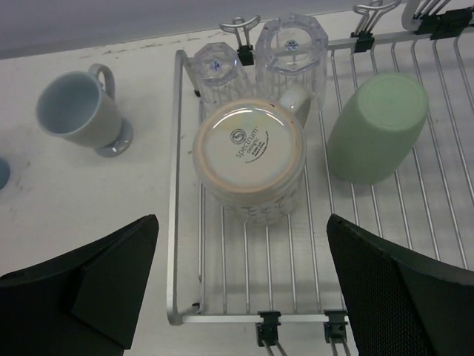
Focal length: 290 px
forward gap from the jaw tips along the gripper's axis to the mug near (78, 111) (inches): 9.3
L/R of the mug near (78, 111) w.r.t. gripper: left
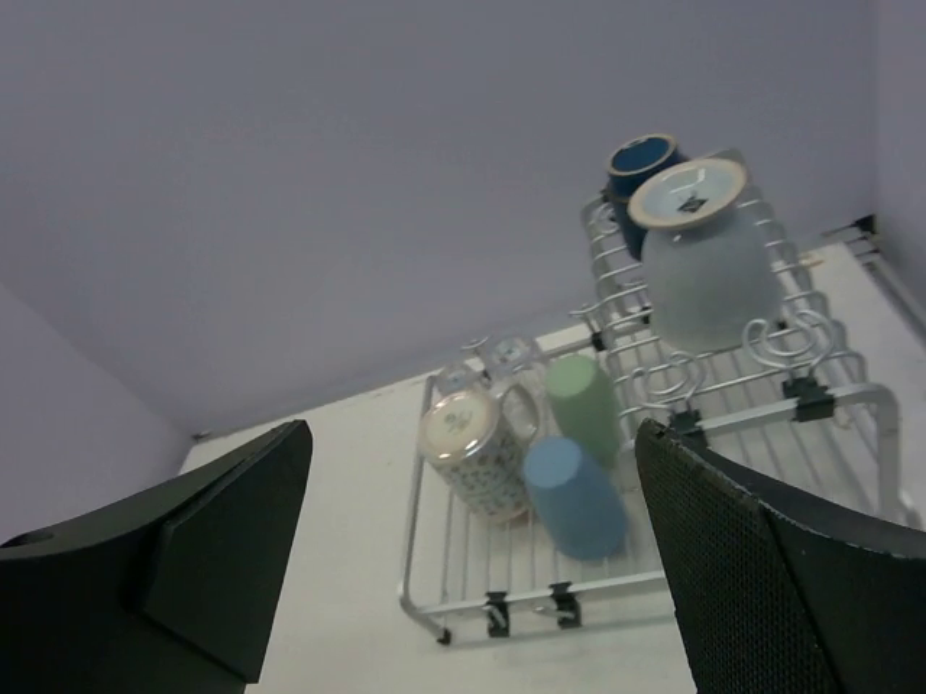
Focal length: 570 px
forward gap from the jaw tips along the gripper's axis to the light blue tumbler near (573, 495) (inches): 5.0
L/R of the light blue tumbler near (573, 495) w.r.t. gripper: right
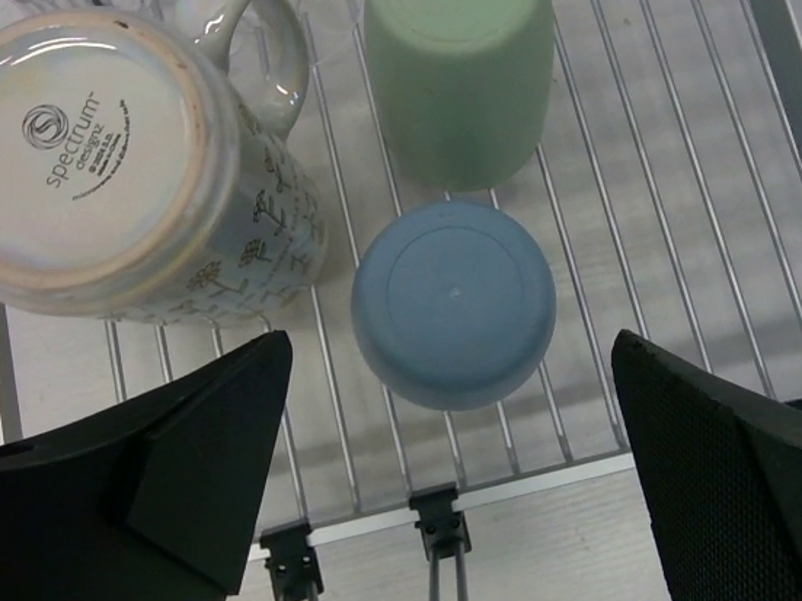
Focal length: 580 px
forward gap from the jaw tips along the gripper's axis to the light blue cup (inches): 0.4
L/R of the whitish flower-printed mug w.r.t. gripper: left
